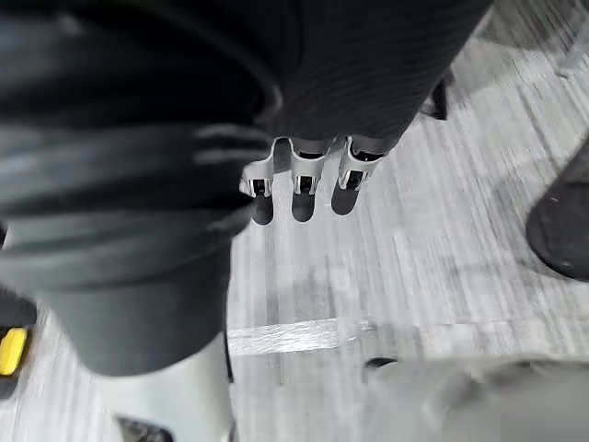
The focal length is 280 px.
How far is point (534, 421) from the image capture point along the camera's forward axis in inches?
6.82

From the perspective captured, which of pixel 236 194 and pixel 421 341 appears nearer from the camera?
pixel 236 194

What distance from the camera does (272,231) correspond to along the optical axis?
26.89 inches

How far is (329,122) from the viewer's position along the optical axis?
0.248 ft

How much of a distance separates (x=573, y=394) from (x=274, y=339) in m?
0.491

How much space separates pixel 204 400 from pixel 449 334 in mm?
569

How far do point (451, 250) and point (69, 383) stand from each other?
1.003m

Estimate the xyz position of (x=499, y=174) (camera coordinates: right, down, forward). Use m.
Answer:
(0.441, -0.122, 0.570)

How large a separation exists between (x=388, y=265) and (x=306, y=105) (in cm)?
55.9

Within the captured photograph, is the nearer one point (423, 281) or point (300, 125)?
point (300, 125)

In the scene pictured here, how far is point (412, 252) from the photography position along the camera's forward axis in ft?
1.879

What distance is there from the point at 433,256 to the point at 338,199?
0.480 metres

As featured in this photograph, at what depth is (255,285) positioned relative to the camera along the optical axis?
0.653 metres

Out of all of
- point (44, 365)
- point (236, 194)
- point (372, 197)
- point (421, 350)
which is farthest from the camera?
point (44, 365)

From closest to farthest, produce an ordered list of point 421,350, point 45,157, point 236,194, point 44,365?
point 45,157 < point 236,194 < point 421,350 < point 44,365

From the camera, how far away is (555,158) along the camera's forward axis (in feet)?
1.787

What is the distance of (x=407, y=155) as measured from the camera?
0.643m

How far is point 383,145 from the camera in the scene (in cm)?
10.4

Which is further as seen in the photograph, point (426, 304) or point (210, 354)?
point (426, 304)

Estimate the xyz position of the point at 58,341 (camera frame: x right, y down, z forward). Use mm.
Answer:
(-667, 317, 814)

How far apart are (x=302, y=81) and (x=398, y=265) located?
56.9 cm

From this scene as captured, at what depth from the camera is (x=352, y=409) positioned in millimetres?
510

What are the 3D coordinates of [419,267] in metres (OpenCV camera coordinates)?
(0.270, 0.069, 0.560)
